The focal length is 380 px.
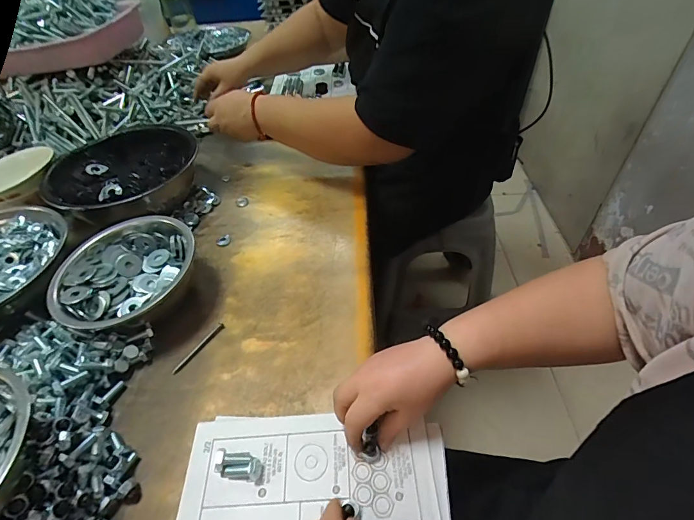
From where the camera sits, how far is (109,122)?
2.526 ft

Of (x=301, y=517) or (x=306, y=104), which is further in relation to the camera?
(x=306, y=104)

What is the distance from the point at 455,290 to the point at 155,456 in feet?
3.884

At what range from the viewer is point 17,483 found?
0.314 m

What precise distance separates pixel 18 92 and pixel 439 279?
128.4 centimetres

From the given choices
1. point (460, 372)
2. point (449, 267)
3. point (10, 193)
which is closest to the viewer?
point (460, 372)

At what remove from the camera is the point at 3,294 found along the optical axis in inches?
18.93

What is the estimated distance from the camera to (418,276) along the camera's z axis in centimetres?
140.3

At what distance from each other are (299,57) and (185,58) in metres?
0.281

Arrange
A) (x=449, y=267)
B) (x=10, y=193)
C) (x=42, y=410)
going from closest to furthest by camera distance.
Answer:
(x=42, y=410), (x=10, y=193), (x=449, y=267)

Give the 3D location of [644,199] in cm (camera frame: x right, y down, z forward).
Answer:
(86.5, -17.7, 112.1)

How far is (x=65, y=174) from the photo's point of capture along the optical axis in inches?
24.63

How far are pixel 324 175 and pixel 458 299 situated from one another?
2.825 feet

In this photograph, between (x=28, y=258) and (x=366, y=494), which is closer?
(x=366, y=494)

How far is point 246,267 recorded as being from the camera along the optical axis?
545mm

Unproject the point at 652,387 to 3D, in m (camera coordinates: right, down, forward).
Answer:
(0.168, 0.070, 0.211)

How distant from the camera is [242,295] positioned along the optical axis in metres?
0.510

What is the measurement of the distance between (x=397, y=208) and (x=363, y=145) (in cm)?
32.7

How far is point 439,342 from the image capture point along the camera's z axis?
33.0 centimetres

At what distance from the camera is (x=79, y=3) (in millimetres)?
819

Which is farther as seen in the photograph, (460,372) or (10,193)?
(10,193)

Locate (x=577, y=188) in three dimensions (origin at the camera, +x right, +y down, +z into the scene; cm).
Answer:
(93.8, -29.1, 156.4)

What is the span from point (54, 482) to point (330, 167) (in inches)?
22.19
